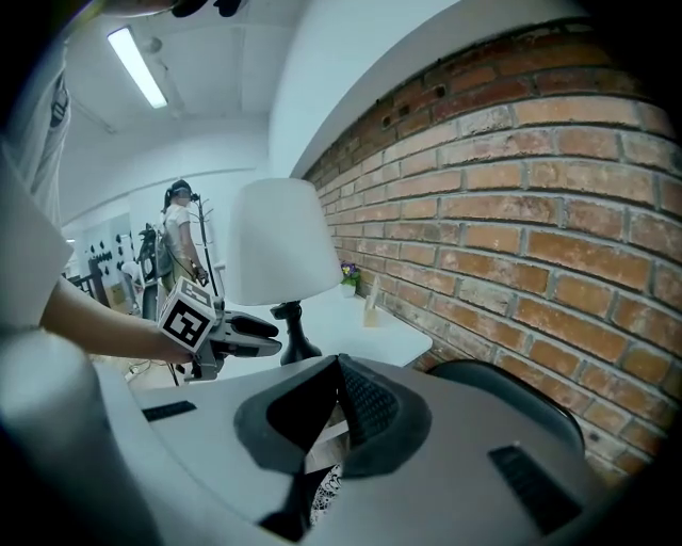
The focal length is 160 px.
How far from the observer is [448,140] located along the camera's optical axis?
0.251 metres

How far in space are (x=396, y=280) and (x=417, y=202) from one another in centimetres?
23.7

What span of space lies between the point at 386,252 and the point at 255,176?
101.31 inches

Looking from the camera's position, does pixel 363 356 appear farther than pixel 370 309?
No

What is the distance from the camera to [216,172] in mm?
1802

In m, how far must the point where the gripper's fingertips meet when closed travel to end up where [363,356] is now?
0.293

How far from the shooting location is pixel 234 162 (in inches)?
74.19

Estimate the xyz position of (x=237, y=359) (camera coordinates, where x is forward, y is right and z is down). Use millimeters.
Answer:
(345, -268, 220)

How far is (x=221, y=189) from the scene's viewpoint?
1902mm

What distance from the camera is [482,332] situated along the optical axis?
0.874 feet

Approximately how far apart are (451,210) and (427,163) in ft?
0.432

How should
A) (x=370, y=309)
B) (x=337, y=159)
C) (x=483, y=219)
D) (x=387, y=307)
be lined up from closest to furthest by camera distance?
(x=483, y=219) < (x=370, y=309) < (x=387, y=307) < (x=337, y=159)

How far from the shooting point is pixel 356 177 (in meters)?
0.573

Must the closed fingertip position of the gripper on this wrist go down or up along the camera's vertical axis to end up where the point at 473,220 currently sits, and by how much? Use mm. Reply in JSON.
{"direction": "up", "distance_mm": 160}

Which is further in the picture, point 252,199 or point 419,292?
point 419,292

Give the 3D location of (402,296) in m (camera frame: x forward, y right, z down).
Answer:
(0.475, 0.188, 0.070)

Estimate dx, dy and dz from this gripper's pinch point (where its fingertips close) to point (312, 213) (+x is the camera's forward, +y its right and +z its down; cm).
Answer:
(12.2, -3.5, -14.3)

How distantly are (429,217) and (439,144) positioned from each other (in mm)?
173

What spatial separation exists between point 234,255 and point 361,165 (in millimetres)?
550

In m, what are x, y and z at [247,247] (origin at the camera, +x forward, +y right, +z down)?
(0.192, -0.122, -0.035)

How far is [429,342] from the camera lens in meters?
0.375

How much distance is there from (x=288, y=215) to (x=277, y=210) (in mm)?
16

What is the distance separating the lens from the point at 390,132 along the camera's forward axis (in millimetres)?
377

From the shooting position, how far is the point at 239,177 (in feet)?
6.479

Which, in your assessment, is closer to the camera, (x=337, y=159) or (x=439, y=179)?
(x=439, y=179)

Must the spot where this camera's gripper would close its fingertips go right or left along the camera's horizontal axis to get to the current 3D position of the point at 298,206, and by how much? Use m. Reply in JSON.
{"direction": "left", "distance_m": 0.052}

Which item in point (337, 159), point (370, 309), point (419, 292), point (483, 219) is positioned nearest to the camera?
point (483, 219)
